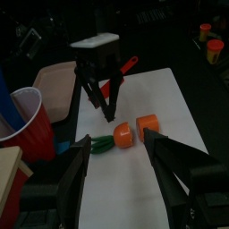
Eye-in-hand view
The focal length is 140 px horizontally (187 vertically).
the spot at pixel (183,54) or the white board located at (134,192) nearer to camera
The white board located at (134,192)
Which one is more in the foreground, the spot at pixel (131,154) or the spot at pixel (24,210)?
The spot at pixel (24,210)
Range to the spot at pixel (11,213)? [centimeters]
17.6 centimetres
